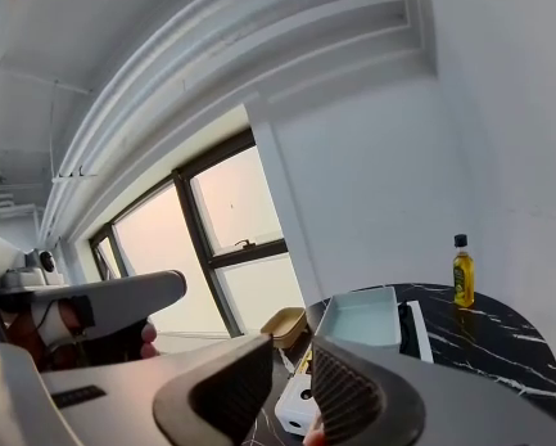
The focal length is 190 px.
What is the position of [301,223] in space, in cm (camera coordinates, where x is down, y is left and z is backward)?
(-0.1, -12.6, -106.1)

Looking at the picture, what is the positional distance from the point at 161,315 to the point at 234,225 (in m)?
1.865

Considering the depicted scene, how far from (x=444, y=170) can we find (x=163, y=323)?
3.303m

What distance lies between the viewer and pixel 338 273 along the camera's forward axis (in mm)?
1025

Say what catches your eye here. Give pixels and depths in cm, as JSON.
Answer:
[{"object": "pan", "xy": [366, 315], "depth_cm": 40.0}, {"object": "stove", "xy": [301, 410], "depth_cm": 23.3}]

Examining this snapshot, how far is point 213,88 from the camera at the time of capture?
1.133 meters

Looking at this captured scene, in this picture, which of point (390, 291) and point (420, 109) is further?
point (420, 109)

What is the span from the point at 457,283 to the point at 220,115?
1.415 metres

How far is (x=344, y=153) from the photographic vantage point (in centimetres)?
93.7

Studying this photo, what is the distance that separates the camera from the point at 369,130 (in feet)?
2.869

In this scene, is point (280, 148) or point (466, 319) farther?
point (280, 148)

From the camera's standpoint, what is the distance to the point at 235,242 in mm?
1624

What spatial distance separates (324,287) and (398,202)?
622mm

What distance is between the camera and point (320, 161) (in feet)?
3.246

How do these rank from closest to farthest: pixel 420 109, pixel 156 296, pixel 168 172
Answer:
pixel 156 296
pixel 420 109
pixel 168 172

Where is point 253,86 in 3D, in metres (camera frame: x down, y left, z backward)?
(-0.805, 0.155, -1.046)

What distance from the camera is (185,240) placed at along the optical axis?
183.4cm

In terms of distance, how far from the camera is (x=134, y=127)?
1198 mm
